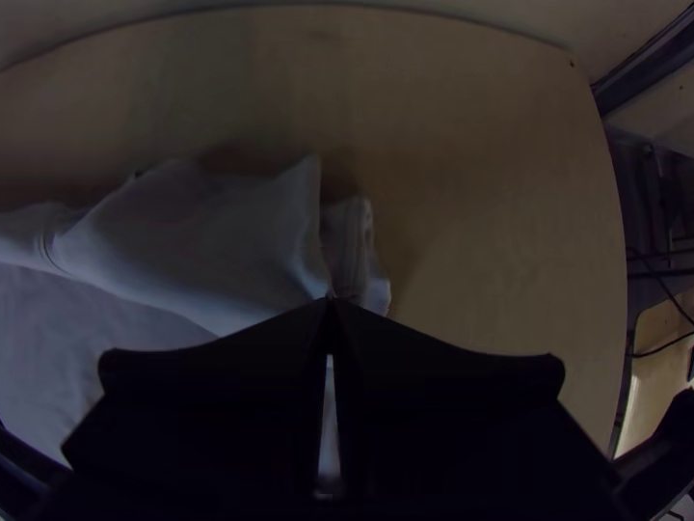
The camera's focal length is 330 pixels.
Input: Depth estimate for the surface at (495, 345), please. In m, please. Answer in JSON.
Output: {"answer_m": 0.234}
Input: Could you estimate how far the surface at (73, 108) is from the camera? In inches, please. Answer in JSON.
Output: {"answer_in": 7.7}
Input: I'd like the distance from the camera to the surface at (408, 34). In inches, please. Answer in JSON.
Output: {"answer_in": 9.4}
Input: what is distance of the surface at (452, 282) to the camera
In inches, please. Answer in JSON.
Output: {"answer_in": 9.1}
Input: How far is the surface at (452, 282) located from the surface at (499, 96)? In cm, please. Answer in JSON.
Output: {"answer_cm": 17.1}
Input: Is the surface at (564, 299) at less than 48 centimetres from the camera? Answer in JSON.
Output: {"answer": true}
